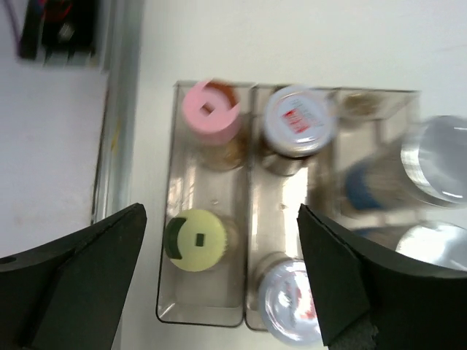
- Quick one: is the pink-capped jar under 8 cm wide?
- Yes
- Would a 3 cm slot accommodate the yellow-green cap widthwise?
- No
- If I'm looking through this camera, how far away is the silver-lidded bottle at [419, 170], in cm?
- The camera is 17.4 cm from the silver-lidded bottle at [419, 170].
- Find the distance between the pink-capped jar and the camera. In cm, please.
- Roughly 23.3 cm from the viewpoint.
